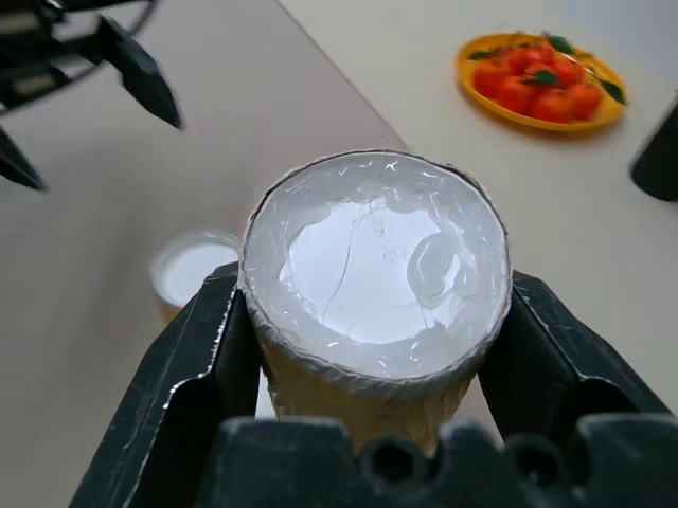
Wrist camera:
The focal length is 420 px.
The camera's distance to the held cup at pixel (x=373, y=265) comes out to 8.0 centimetres.
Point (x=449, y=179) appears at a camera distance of 8.6 centimetres.
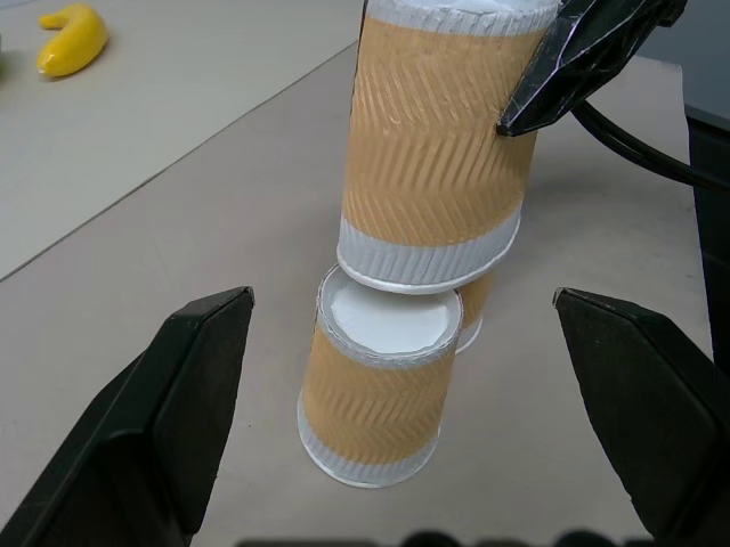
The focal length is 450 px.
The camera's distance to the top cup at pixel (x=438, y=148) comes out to 12.6 centimetres.
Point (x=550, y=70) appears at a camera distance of 11.3 centimetres.
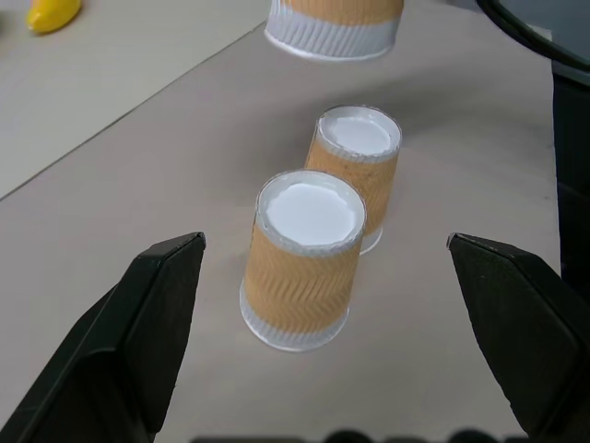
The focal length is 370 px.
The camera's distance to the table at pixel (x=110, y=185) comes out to 28.1 centimetres.
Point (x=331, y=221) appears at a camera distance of 17.2 centimetres.
